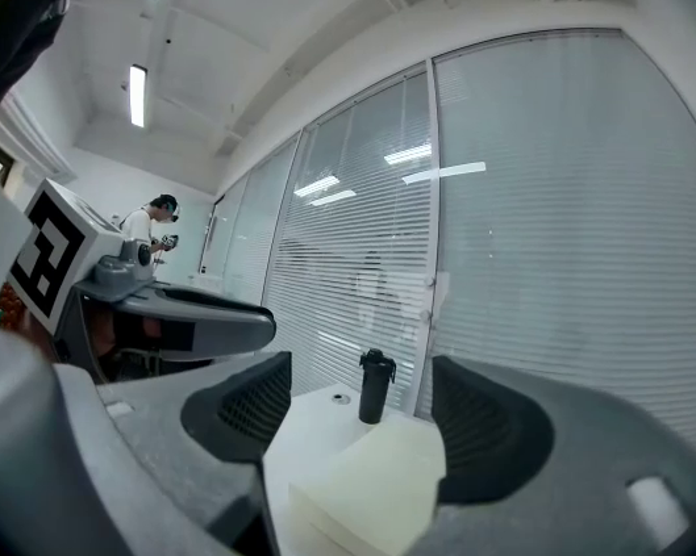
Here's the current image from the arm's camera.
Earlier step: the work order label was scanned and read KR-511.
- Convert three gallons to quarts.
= Three gallons equals 12 quarts.
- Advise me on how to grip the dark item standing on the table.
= Grip around its body, keeping it upright.
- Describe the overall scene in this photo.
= A gripper with dark ridged pads reaches toward a white table in a bright indoor room with a glass partition and blinds. A dark bottle stands on the table, and a person in a light top and dark headwear is in the background on the left. Another grey device with a black-and-white marker is also on the left.
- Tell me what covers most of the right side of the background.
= It is a glass partition with horizontal blinds.
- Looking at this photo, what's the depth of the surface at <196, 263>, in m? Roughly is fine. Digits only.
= 2.96
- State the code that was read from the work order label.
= The work order label read KR-511.
